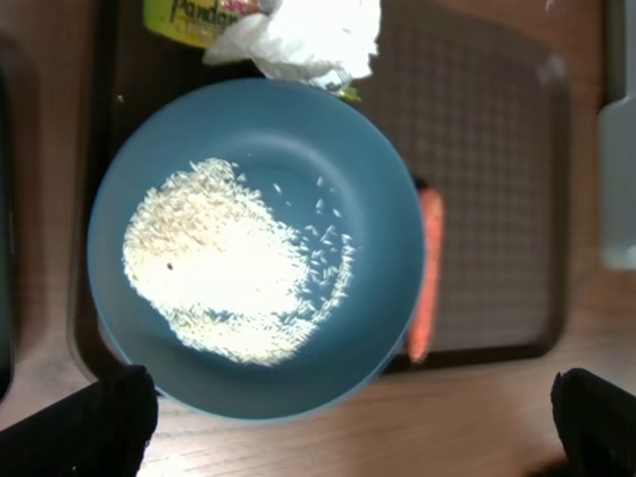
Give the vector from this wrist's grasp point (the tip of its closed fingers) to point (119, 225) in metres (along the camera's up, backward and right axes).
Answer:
(0.041, -0.157, -0.118)

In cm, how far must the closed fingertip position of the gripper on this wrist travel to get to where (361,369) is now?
19.5

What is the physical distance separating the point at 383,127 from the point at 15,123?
23.8cm

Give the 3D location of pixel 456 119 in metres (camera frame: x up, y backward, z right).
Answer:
(0.104, -0.369, 0.122)

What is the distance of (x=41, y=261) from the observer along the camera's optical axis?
0.255 m

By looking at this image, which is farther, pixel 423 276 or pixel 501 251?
pixel 501 251

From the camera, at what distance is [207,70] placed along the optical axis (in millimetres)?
290

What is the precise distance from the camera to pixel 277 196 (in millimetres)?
304

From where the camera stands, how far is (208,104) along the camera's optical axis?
0.830 ft

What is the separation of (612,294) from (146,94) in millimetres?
490

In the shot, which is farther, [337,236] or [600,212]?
[600,212]

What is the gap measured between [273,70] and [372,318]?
179 millimetres

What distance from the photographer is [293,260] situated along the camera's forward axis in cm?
30.7

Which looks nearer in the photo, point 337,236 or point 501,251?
point 337,236

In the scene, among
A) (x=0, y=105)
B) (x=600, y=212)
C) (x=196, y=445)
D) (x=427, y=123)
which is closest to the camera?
(x=0, y=105)

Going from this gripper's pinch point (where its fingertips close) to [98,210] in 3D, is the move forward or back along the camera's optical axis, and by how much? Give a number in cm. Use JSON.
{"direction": "forward", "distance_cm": 13.6}

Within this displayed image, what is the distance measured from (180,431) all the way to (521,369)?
0.301m

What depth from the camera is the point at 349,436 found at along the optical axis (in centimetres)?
32.3

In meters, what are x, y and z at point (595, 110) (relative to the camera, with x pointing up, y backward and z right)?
(0.141, -0.446, 0.306)

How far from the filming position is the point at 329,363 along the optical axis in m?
0.297

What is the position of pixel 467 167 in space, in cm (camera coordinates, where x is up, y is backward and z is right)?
(6.3, -37.2, 13.3)

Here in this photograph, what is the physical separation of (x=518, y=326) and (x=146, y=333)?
32.0 centimetres

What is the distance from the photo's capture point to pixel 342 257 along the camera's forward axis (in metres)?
0.321

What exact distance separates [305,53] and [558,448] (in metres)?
0.433

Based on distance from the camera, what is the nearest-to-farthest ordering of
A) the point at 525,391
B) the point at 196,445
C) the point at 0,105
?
the point at 0,105 < the point at 196,445 < the point at 525,391

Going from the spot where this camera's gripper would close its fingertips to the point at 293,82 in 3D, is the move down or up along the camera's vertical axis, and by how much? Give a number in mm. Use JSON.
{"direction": "up", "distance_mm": 127}

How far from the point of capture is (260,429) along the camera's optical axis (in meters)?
0.298
